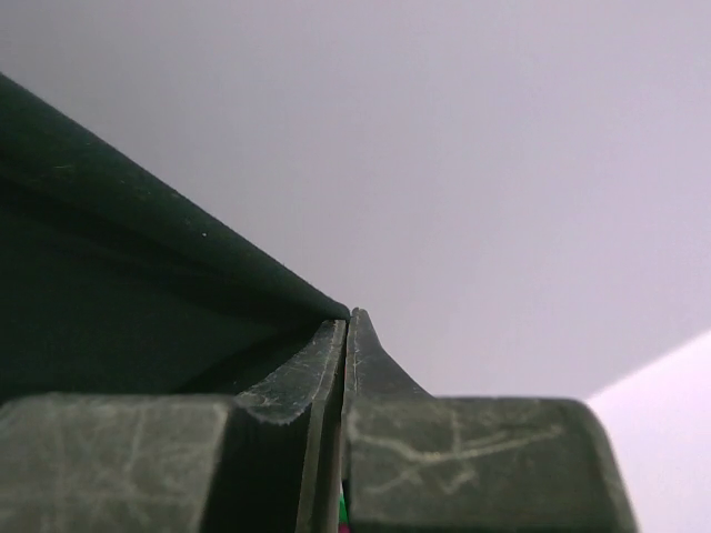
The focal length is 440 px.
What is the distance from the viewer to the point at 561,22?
0.33 metres

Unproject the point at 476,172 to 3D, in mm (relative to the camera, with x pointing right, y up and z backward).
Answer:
(102, 84, -402)

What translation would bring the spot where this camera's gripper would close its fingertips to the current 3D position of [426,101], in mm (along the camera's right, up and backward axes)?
(58, 159, -227)

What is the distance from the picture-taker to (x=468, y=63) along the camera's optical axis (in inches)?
13.99

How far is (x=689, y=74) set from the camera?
0.34 meters

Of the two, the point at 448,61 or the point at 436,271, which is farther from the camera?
the point at 436,271

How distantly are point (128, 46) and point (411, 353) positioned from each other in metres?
0.43

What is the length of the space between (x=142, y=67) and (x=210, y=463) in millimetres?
453

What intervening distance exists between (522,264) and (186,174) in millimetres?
356

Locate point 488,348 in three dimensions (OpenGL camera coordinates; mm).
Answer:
(141, -96, -498)

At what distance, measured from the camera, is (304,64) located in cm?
37.3

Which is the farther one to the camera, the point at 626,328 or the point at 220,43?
the point at 626,328

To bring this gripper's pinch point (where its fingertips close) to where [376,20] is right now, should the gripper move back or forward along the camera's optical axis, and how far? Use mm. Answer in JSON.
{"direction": "forward", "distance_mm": 199}

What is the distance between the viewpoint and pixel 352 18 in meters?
0.35

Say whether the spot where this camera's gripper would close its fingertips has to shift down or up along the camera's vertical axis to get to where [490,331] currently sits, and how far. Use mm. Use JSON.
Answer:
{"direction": "down", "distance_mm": 56}

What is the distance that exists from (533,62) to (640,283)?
24.1 cm

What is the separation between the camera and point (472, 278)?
0.45 m

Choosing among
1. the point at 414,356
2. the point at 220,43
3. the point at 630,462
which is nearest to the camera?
the point at 220,43

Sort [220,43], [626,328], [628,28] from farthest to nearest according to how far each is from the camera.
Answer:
[626,328] > [220,43] > [628,28]

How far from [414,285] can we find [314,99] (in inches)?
8.42

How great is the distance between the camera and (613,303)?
442mm

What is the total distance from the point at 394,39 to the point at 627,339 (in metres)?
0.38

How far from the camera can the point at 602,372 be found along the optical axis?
0.48 m

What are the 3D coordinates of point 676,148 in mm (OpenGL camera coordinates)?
(263, 98, -365)

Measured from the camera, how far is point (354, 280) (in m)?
0.48

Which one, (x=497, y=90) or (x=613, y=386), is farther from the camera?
(x=613, y=386)

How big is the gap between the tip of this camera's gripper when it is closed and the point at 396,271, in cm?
31.9
